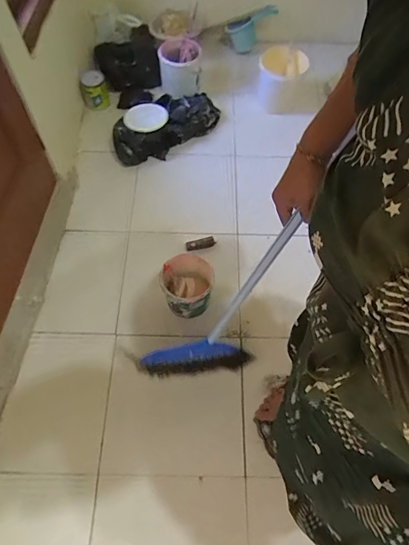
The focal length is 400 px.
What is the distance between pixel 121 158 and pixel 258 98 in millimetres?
606

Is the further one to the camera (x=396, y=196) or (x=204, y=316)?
(x=204, y=316)

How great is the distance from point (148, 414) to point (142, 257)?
0.492 metres

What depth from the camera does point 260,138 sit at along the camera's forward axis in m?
1.579

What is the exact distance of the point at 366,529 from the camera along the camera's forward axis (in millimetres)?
548

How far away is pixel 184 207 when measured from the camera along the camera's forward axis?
4.708 feet

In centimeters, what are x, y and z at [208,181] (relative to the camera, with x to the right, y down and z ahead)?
(1.5, -34.2, 149.0)

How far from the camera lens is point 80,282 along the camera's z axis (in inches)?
49.45

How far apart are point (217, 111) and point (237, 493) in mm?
1329

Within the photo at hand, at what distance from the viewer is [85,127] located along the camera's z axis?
5.246 ft

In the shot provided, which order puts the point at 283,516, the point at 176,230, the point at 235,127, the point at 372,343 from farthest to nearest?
1. the point at 235,127
2. the point at 176,230
3. the point at 283,516
4. the point at 372,343

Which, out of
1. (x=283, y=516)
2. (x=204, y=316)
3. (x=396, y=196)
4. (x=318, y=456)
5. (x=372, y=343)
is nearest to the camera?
(x=396, y=196)

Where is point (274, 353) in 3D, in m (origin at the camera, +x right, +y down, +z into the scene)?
(0.205, 0.237, 1.151)

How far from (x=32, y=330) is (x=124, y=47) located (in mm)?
1169

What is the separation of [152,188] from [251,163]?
405 mm

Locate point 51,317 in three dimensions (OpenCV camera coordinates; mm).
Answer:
(-471, 139, 1219)

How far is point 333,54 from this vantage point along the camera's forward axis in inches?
64.39

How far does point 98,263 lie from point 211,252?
14.45 inches

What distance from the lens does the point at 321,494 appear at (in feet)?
1.980

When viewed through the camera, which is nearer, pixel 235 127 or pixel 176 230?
pixel 176 230

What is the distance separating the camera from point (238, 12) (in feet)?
5.683

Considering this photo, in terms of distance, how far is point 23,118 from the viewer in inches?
51.10

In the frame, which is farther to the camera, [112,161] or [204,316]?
[112,161]
